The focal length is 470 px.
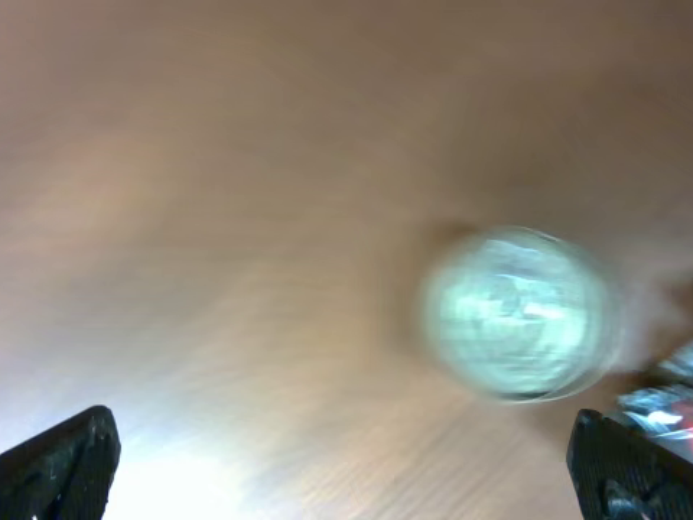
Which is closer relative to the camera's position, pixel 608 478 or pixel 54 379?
pixel 608 478

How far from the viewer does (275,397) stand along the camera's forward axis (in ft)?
0.777

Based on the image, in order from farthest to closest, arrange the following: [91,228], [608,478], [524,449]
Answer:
[91,228], [524,449], [608,478]

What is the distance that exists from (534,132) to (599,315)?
0.323 feet

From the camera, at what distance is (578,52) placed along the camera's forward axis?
0.802 ft

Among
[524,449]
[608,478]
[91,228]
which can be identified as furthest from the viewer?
[91,228]

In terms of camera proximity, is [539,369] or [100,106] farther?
[100,106]

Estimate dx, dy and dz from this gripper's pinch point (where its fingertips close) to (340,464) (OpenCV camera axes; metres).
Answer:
(-0.002, 0.067, 0.138)

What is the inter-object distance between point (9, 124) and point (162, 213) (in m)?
0.104

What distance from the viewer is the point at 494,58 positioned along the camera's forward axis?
24.7 cm

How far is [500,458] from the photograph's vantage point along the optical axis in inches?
9.01

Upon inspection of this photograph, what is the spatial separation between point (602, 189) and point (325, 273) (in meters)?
0.147

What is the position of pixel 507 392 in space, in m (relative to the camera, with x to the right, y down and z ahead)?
(0.079, 0.065, 0.231)

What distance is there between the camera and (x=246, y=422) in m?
0.237

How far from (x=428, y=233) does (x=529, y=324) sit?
0.219 feet

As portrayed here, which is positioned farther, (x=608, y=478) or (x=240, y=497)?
(x=240, y=497)

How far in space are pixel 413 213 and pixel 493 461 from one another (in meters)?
0.129

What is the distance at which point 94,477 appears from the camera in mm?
86

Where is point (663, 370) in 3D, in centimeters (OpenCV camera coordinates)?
(15.4, 5.4, 22.7)

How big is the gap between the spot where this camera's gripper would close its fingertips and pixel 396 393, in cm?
14.5

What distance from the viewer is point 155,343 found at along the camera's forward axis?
0.798 feet

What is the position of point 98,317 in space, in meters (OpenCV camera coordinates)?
(-0.131, 0.030, 0.246)

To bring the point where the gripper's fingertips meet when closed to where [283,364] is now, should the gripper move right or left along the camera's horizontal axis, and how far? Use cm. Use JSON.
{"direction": "left", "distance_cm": 3.1}

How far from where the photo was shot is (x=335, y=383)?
0.774 ft

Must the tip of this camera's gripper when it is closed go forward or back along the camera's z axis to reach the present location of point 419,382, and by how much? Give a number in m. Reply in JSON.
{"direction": "forward", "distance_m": 0.139}

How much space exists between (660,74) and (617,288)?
4.49 inches

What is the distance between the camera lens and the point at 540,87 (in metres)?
0.244
